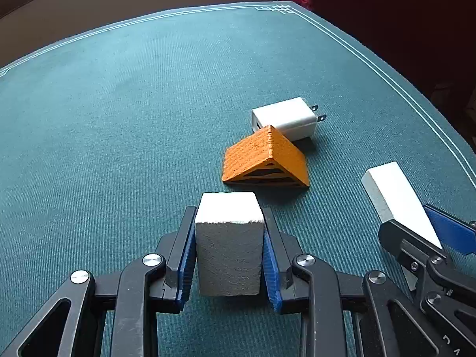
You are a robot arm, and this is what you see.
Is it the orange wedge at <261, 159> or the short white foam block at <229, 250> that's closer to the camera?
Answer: The short white foam block.
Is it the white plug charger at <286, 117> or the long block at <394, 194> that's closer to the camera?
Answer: The long block.
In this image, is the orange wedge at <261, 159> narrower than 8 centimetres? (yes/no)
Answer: Yes.
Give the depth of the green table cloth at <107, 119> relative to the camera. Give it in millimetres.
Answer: 209 millimetres.
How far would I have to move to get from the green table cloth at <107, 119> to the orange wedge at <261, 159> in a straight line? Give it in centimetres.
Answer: 15.3 centimetres.
